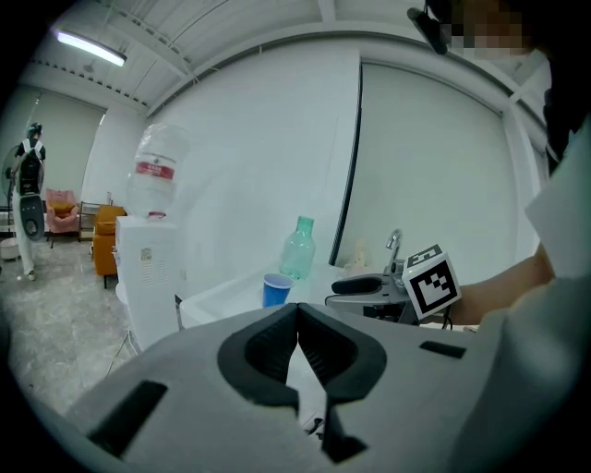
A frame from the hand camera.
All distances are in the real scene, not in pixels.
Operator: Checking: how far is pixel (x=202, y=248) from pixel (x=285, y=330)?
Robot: About 1042 millimetres apart.
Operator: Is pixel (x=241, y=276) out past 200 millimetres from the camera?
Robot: Yes.
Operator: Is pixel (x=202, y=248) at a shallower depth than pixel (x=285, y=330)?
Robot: No.
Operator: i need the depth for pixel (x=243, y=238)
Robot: About 774 millimetres.
